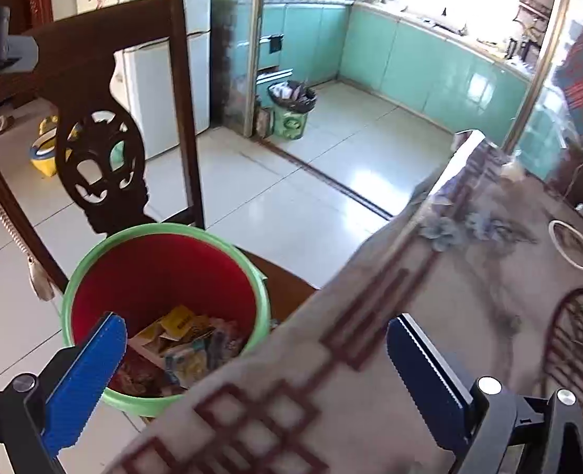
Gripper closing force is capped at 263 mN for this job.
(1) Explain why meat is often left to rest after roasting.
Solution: Resting lets the juices settle back through the meat, so less is lost when it is carved.
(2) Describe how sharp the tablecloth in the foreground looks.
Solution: The tablecloth in the foreground looks soft and blurry.
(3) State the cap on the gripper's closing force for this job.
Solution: The closing force is capped at 263 mN.
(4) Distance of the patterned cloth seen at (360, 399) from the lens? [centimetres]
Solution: 22cm.
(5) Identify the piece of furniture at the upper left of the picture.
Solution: A dark wooden chair.
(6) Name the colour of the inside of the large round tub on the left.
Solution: The inside of the tub is dark red.
